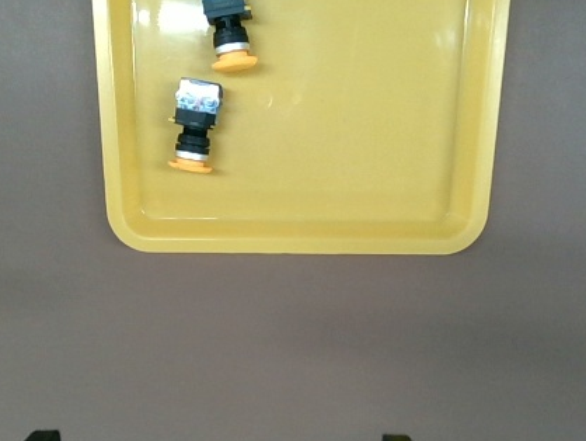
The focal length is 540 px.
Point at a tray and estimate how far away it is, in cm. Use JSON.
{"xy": [372, 91], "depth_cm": 47.3}
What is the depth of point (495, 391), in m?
0.541
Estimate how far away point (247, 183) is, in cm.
49.7
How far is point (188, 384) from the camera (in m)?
0.549
